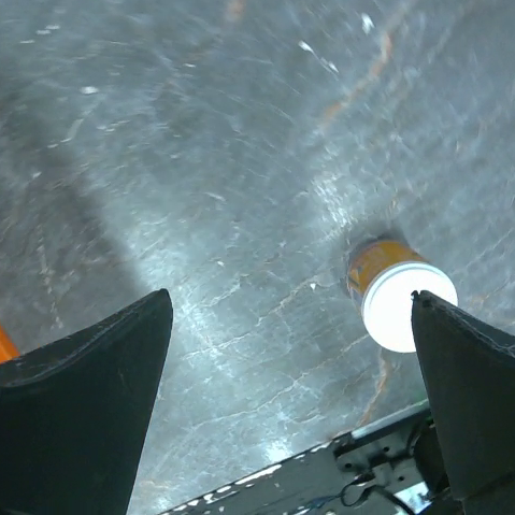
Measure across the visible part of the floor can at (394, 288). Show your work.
Real size: about 6.1 cm
Opposite edges: (363, 322), (423, 258)
Size in pixels = sqrt((423 - 363)^2 + (322 - 258)^2) = 88 px
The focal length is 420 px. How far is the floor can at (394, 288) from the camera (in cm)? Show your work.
Distance from the camera = focal length * real size / size in pixels = 420 * 6.1 / 88 = 29.1 cm
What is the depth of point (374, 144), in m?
0.329
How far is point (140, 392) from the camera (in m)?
0.120
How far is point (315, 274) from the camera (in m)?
0.356
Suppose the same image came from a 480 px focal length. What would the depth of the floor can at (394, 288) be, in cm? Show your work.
Distance from the camera = focal length * real size / size in pixels = 480 * 6.1 / 88 = 33.3 cm
